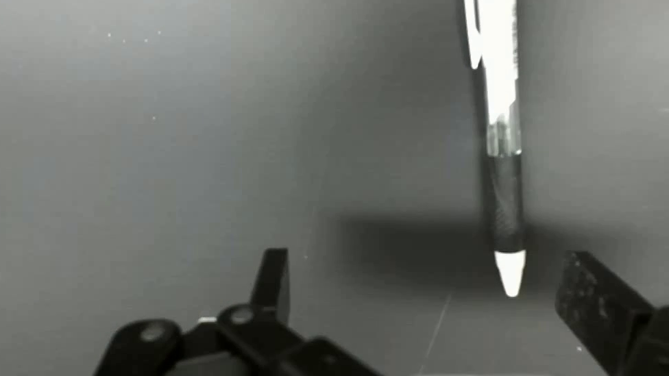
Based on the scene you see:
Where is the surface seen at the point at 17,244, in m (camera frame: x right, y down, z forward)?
(-0.140, 0.025, 0.221)

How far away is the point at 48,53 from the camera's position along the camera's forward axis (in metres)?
0.194

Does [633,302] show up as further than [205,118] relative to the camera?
No

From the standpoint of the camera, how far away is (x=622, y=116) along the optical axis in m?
0.173

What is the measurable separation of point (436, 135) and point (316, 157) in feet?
0.149

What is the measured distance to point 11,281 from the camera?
228 mm

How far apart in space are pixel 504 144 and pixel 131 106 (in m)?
0.139

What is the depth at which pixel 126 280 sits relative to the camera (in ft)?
0.717

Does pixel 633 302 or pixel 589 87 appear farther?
pixel 589 87

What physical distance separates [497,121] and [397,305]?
8.3 centimetres

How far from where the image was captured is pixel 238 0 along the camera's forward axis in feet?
0.587

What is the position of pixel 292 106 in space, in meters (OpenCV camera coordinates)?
(-0.016, -0.030, 0.187)

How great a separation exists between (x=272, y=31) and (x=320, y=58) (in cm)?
1.9

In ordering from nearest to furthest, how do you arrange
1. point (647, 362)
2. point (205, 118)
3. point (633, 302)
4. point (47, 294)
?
point (647, 362)
point (633, 302)
point (205, 118)
point (47, 294)

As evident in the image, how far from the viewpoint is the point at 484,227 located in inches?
7.50

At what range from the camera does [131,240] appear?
0.212 meters

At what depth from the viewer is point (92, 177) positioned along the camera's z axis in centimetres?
20.6

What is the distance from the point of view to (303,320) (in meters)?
0.213

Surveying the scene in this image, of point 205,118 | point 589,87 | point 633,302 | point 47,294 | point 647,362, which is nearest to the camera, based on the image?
point 647,362

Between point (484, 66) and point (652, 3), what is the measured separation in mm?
55

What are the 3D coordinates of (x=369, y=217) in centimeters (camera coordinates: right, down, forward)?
(1.3, 1.2, 19.5)

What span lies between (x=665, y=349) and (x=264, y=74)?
0.145m
